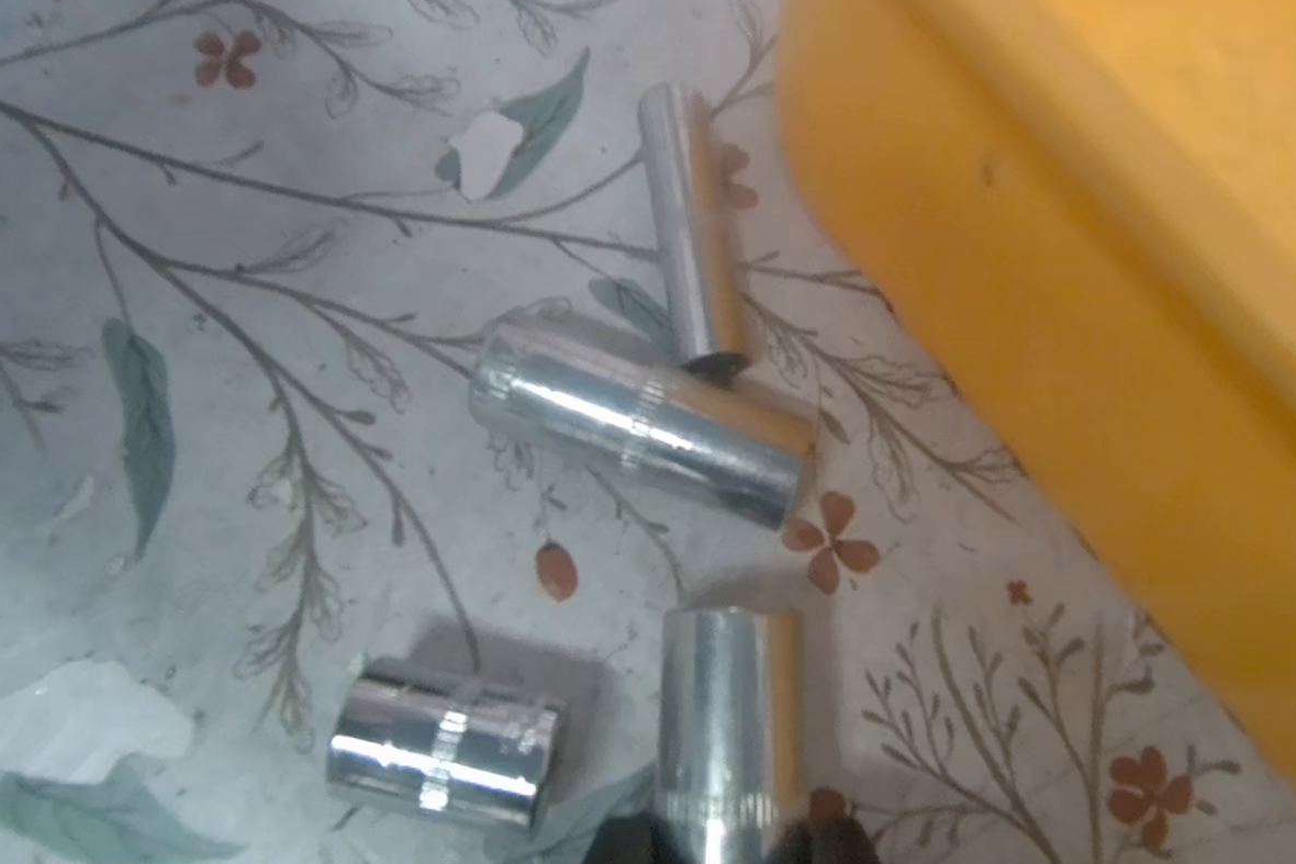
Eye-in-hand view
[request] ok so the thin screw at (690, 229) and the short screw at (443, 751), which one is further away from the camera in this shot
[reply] the thin screw
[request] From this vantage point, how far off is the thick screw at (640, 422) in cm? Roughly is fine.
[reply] roughly 10 centimeters
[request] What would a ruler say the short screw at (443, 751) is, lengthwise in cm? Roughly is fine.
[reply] roughly 3 centimeters
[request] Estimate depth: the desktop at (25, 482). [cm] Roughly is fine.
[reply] roughly 11 centimeters
